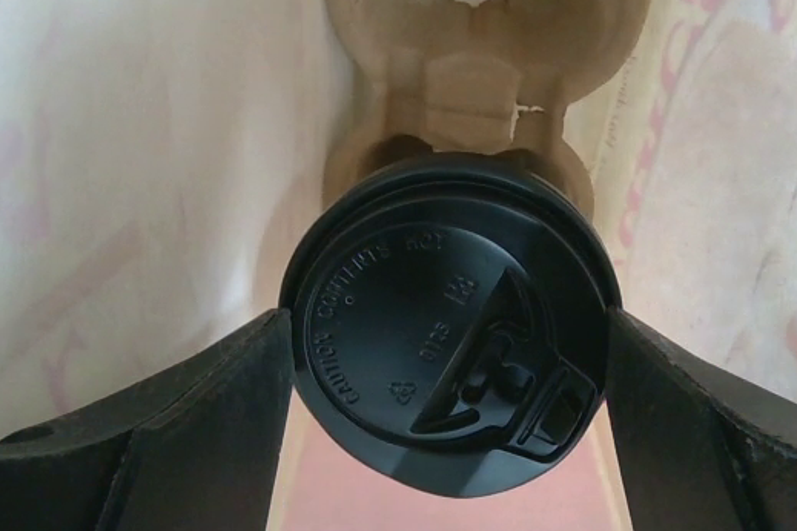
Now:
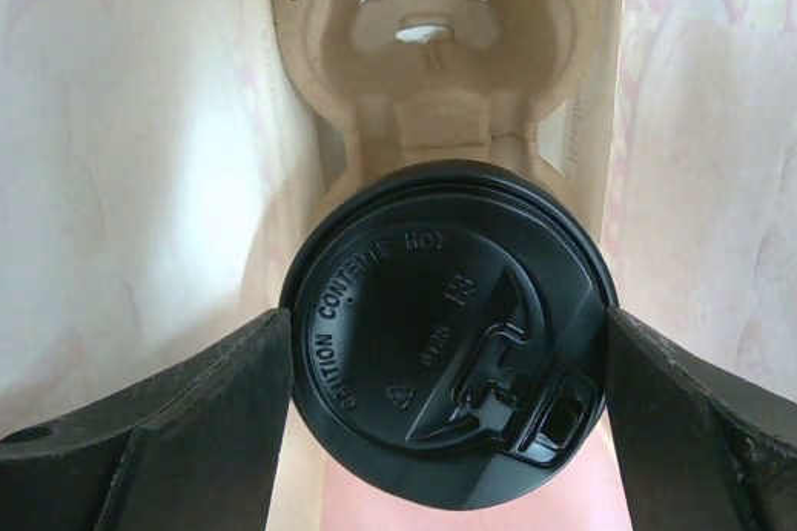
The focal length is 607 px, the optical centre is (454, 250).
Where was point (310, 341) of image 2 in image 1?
moved
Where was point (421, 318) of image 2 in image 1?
moved
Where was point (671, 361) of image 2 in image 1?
on the gripper
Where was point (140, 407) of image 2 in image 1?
on the gripper
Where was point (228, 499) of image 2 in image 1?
on the gripper
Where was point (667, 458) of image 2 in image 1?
on the gripper
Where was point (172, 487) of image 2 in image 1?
on the gripper
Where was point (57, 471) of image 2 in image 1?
on the gripper
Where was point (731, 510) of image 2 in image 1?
on the gripper
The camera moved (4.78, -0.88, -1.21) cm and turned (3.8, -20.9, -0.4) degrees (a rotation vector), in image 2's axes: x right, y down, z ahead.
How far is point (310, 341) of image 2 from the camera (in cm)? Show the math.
In image 1: it moved, so can't triangulate
Estimated depth ≈ 14.6 cm
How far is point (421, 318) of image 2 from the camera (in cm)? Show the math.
In image 1: it moved, so can't triangulate
Estimated depth ≈ 14.6 cm
